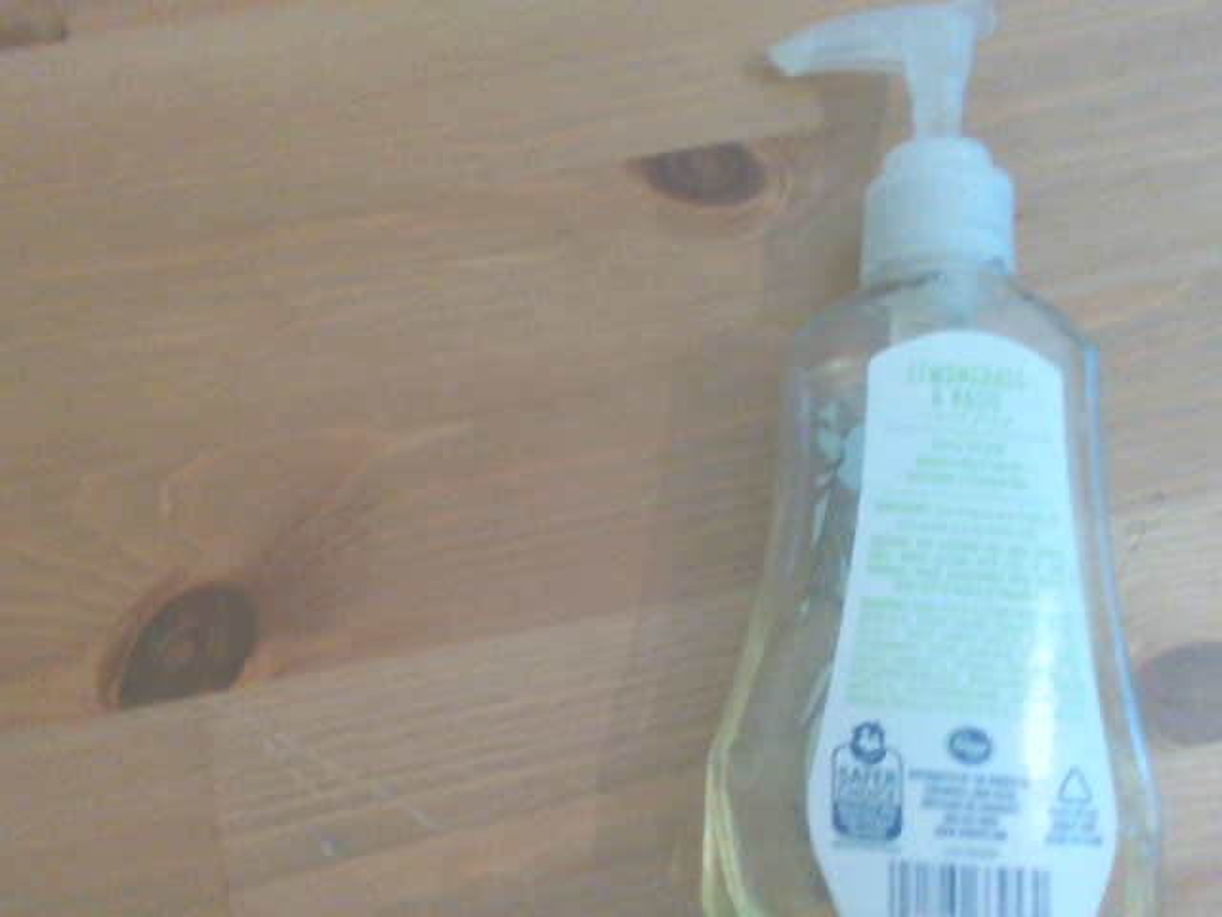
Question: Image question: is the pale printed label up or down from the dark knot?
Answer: down

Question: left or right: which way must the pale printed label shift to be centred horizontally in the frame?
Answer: left

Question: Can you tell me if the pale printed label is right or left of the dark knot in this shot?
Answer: right

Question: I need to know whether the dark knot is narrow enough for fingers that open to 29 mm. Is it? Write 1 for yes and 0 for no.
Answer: 1

